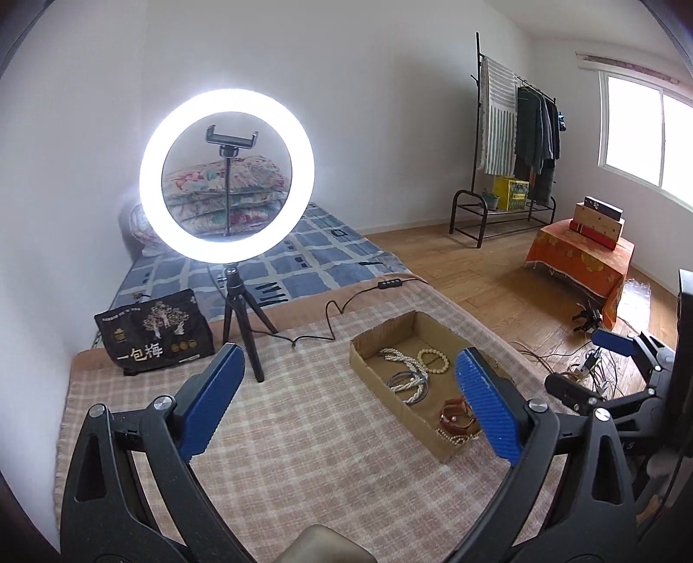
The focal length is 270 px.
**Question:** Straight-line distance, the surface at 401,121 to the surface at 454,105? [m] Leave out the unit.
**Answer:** 0.59

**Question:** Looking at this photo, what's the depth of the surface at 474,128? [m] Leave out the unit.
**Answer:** 1.97

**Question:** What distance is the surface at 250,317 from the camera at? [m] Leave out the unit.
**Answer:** 0.59

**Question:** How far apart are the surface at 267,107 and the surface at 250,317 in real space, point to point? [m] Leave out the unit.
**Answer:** 0.46

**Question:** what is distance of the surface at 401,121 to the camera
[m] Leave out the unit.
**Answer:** 1.69

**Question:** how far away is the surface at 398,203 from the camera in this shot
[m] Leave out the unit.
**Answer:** 2.00

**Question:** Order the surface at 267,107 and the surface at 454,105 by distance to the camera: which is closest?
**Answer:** surface at 267,107

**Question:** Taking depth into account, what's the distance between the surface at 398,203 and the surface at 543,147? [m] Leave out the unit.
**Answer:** 1.39

